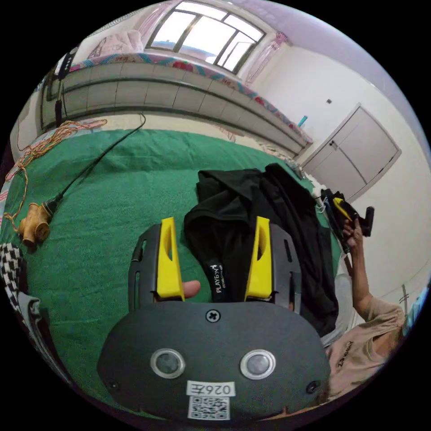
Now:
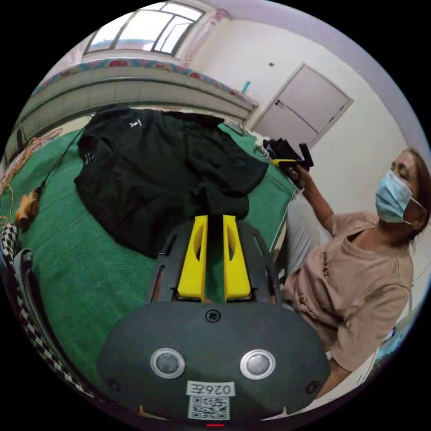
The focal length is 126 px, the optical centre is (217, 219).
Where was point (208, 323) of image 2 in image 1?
on the gripper
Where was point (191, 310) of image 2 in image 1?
on the gripper
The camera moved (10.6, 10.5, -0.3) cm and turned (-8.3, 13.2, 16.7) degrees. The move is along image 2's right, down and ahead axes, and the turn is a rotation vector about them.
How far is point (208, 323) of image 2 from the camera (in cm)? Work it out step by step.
In image 1: it moves with the camera, so can't triangulate
Depth ~ 4.4 cm
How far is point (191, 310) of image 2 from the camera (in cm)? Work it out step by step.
In image 1: it moves with the camera, so can't triangulate
Depth ~ 4.9 cm
